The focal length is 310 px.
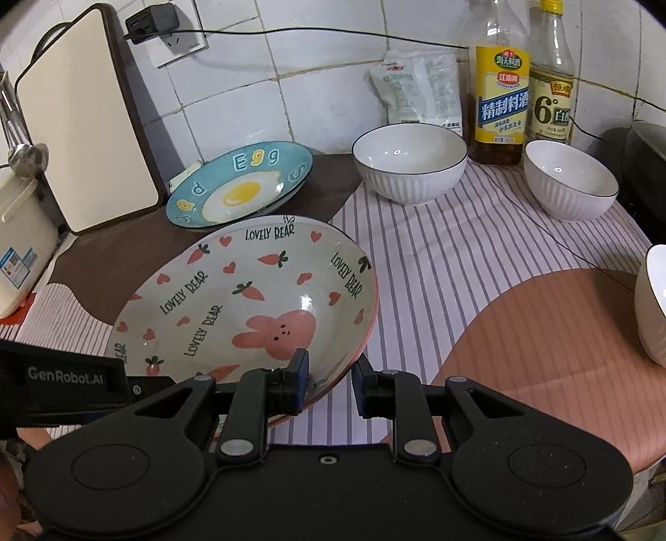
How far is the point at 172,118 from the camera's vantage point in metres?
0.38

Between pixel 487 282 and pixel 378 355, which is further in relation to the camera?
pixel 487 282

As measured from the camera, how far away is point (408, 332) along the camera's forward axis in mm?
222

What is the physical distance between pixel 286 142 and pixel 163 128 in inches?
8.07

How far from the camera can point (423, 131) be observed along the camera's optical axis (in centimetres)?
31.3

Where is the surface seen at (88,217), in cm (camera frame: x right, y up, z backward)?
(-44.4, 13.2, -43.8)

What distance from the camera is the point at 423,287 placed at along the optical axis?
245mm

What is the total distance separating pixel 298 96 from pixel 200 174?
0.18m

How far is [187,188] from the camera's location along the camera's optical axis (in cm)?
39.3

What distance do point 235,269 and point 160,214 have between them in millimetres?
272

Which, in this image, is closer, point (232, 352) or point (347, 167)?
point (232, 352)

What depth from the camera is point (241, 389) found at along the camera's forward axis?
82 mm

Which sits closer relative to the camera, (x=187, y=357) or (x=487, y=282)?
(x=187, y=357)

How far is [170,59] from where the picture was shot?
11.79 inches

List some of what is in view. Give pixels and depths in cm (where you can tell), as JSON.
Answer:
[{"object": "black cable", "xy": [581, 257]}, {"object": "white packet", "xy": [421, 92], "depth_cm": 31.6}, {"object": "cutting board", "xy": [83, 121]}]

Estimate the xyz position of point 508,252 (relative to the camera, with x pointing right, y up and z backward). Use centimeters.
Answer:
(16.9, 3.4, -25.2)

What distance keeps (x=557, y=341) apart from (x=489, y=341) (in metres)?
0.06

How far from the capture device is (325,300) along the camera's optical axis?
8.10 inches
